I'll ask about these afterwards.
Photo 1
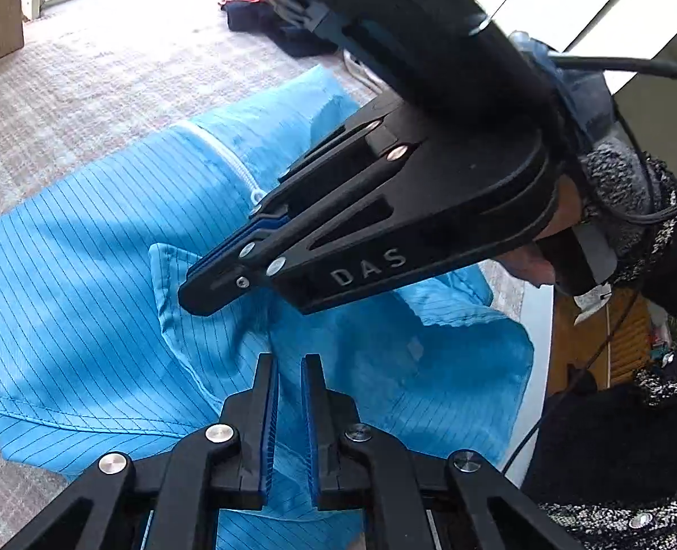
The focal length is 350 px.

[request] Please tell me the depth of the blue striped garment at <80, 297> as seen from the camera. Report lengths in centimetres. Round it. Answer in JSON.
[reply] {"value_cm": 12}
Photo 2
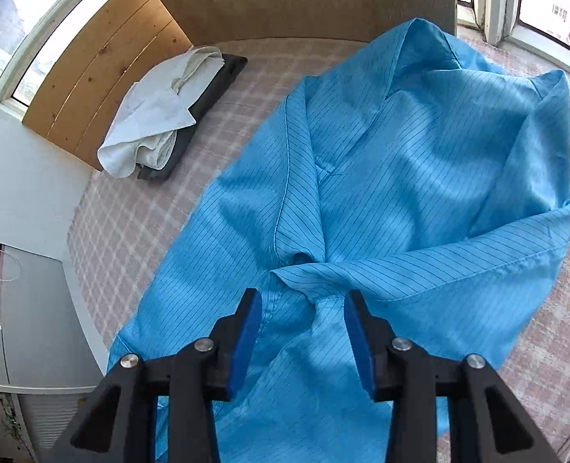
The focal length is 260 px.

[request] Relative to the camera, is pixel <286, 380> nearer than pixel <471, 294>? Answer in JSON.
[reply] {"value": false}
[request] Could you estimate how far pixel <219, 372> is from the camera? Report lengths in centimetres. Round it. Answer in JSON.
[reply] {"value_cm": 7}
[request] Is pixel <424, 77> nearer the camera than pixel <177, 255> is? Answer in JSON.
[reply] {"value": true}
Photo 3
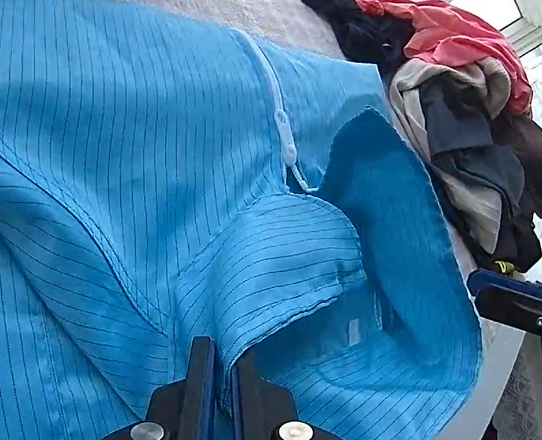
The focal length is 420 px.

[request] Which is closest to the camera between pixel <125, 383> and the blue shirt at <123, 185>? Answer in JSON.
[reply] {"value": "pixel <125, 383>"}
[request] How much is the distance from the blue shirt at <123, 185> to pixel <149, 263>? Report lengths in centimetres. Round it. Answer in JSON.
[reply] {"value_cm": 3}
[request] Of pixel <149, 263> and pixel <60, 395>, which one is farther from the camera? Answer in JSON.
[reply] {"value": "pixel <149, 263>"}
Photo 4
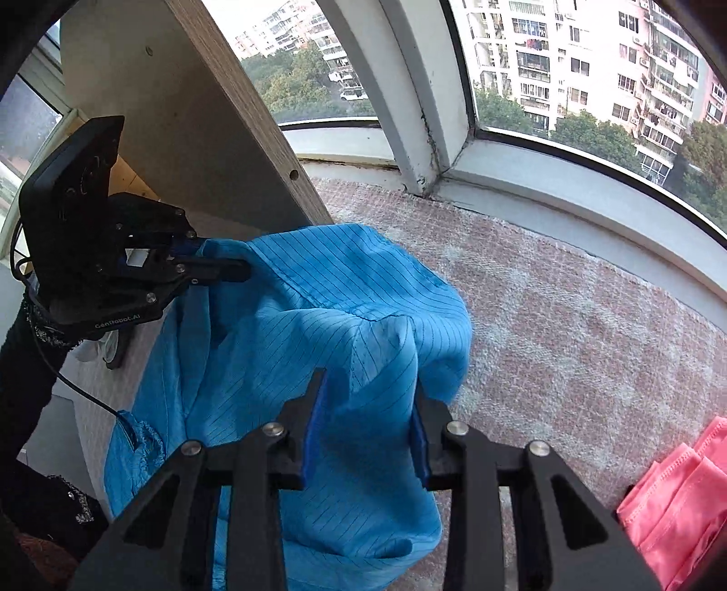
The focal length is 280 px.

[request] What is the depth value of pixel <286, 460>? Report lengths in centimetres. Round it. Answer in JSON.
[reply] {"value_cm": 7}
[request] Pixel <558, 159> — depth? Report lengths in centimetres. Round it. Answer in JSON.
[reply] {"value_cm": 14}
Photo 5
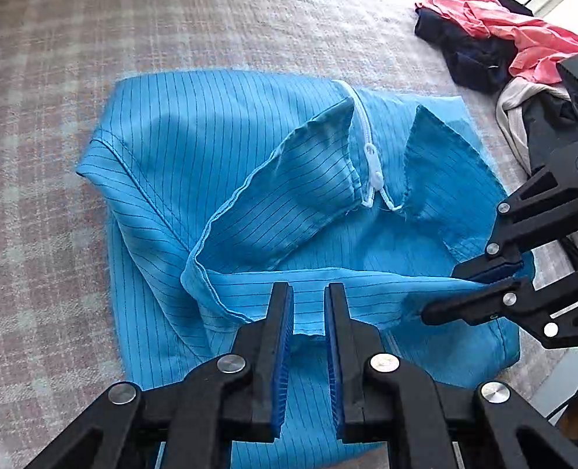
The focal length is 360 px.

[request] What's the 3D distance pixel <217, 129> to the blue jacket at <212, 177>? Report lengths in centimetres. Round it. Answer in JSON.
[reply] {"value_cm": 3}
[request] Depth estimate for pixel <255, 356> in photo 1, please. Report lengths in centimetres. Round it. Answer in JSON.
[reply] {"value_cm": 16}
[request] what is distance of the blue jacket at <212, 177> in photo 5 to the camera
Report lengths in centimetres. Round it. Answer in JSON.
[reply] {"value_cm": 19}
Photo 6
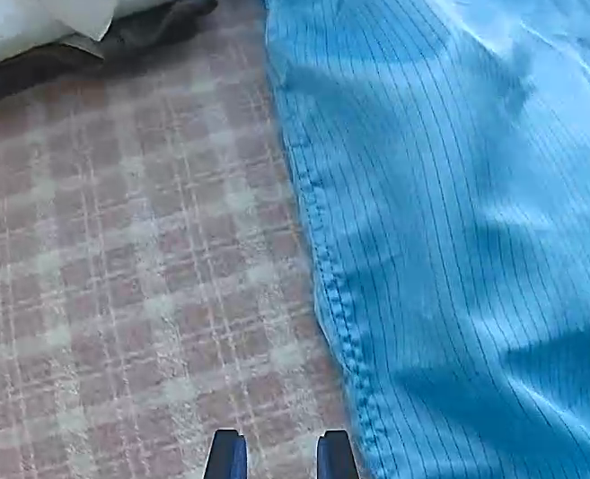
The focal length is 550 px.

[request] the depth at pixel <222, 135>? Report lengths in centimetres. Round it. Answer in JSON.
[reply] {"value_cm": 30}
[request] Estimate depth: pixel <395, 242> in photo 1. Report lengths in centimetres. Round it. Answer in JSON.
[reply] {"value_cm": 8}
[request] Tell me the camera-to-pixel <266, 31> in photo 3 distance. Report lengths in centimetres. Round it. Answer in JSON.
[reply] {"value_cm": 37}
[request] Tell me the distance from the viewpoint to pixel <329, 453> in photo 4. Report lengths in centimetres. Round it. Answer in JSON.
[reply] {"value_cm": 11}
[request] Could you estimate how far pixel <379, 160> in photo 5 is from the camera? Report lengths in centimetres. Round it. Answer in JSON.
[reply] {"value_cm": 24}
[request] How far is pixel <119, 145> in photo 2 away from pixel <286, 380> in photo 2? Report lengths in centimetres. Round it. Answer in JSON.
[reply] {"value_cm": 33}
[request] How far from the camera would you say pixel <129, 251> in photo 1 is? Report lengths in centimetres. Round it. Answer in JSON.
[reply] {"value_cm": 14}
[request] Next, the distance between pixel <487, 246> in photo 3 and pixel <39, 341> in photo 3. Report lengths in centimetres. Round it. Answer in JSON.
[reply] {"value_cm": 52}
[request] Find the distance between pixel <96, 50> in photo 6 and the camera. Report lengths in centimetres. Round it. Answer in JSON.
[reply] {"value_cm": 29}
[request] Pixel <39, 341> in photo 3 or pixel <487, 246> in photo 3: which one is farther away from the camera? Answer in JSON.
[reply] {"value": "pixel <487, 246> in photo 3"}
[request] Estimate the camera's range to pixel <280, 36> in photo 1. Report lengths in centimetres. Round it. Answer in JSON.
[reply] {"value_cm": 36}
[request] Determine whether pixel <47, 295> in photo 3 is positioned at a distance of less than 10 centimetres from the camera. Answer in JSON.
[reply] {"value": false}
